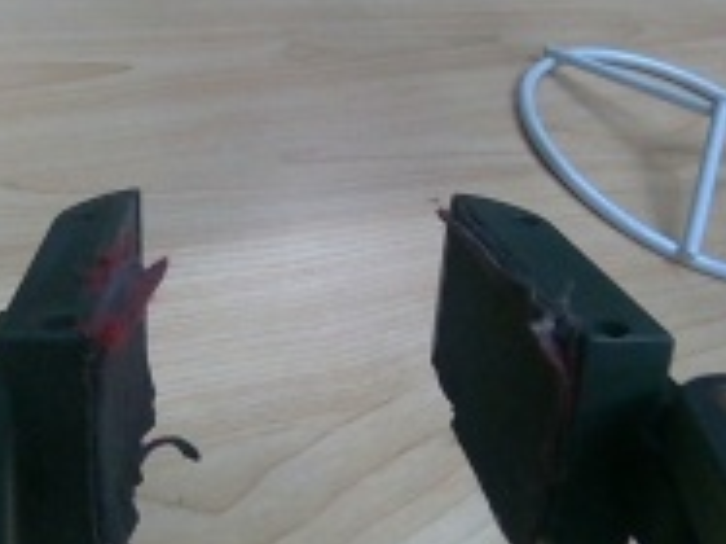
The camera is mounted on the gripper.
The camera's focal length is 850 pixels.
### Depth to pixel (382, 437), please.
21.6 cm from the camera.

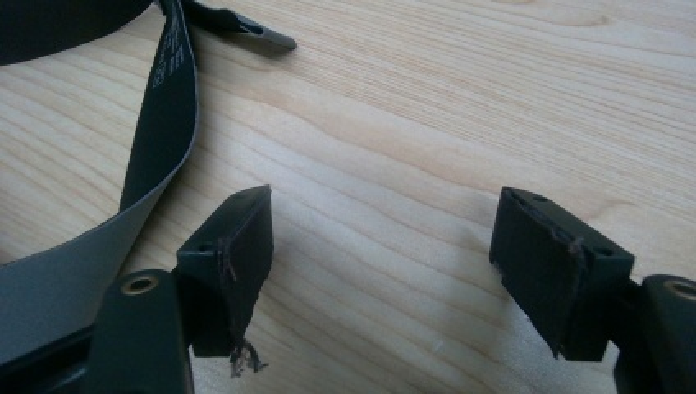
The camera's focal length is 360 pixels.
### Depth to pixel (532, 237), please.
7.7 cm from the camera.

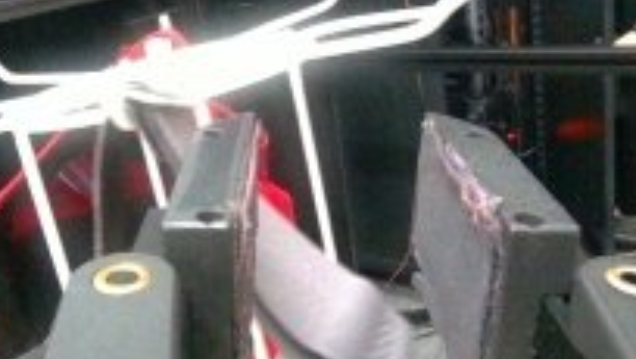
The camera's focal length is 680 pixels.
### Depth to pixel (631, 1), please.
148.0 cm from the camera.

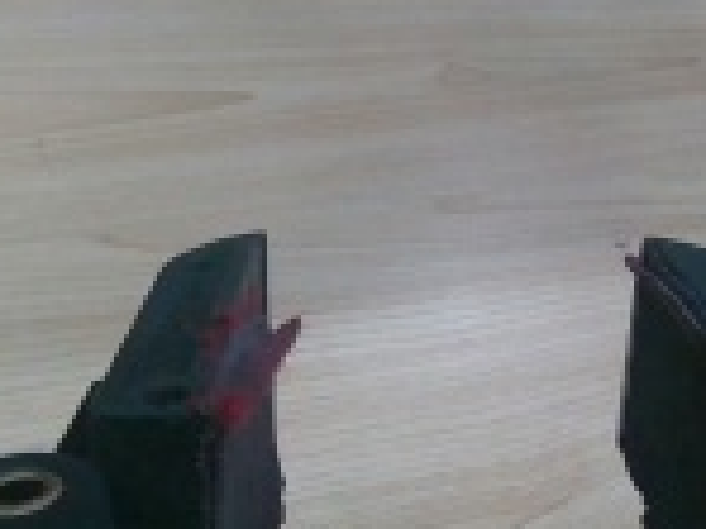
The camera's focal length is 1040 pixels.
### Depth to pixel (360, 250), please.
26.3 cm from the camera.

